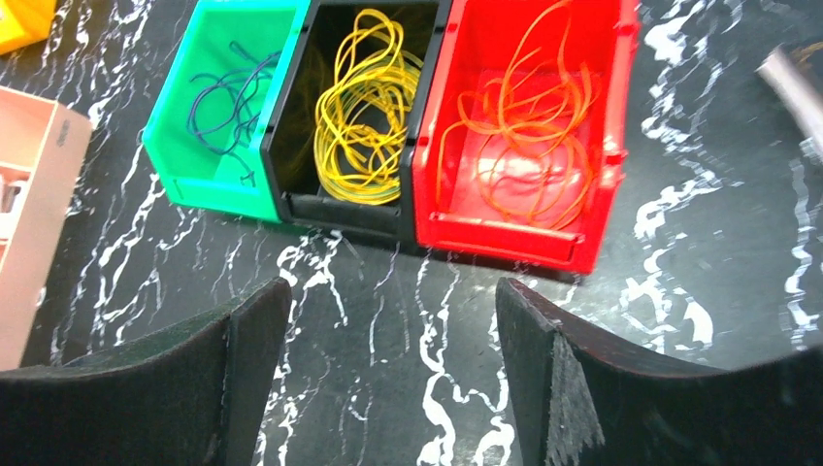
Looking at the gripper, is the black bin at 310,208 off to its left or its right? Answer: left
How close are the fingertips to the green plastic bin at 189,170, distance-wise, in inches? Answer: 12.3in
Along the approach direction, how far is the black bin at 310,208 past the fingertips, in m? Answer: 0.145m
